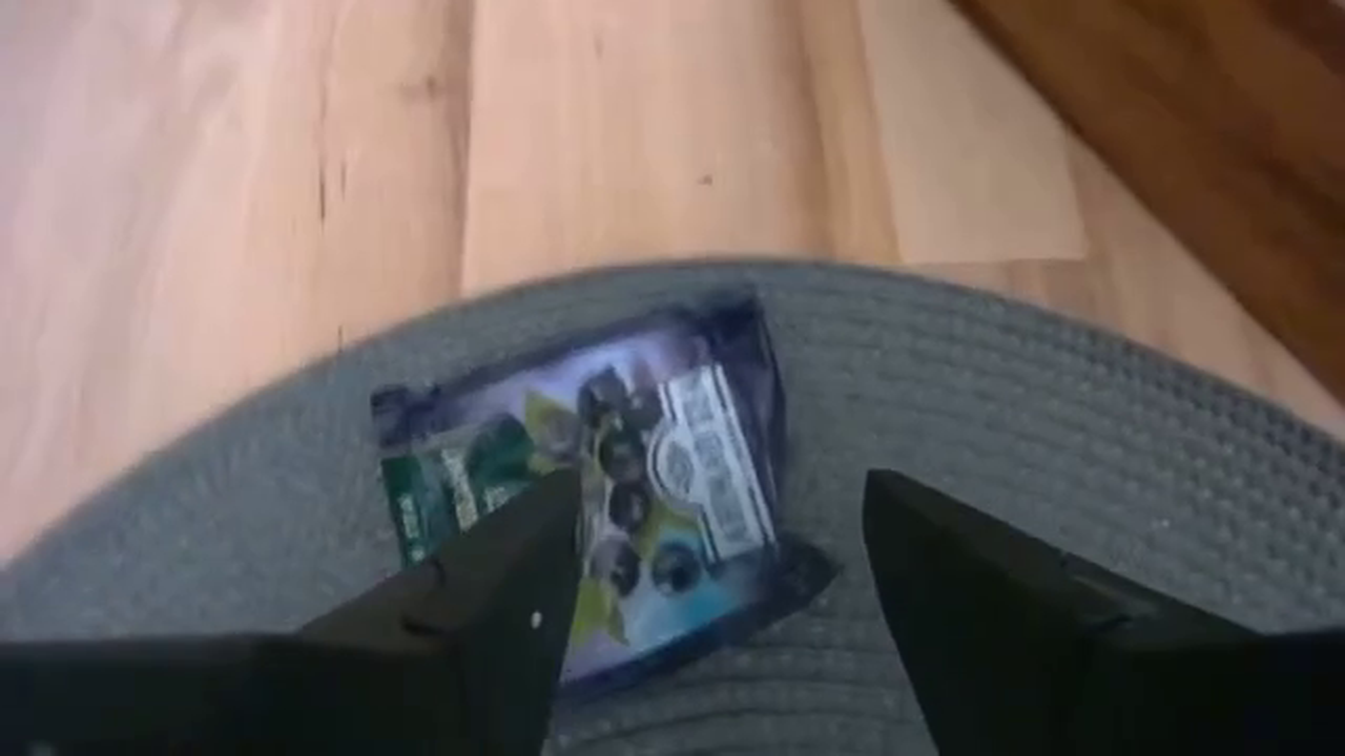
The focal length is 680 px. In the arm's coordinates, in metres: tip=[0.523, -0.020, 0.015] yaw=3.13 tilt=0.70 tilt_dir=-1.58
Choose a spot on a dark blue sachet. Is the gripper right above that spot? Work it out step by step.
Dark blue sachet: pixel (599, 505)
Spot straight below the gripper: (729, 505)
Gap right in the picture ≈ -0.022 m
Gap up in the picture ≈ 0.001 m
Picture right, in the arm's axes = (cos(yaw), sin(yaw)) = (cos(3.13), sin(3.13)) = (-1.000, 0.012)
Picture up, in the arm's axes = (-sin(yaw), cos(yaw)) = (-0.012, -1.000)
Move = gap right · picture right + gap up · picture up = -0.022 · (-1.000, 0.012) + 0.001 · (-0.012, -1.000) = (0.022, -0.001) m
Goal = tip + move = (0.523, -0.020) + (0.022, -0.001) = (0.545, -0.021) m
Distance to move = √(0.022² + (-0.001)²) = 0.022 m
Lined up (within 0.02 m)? 0.022 ≥ 0.02, so no
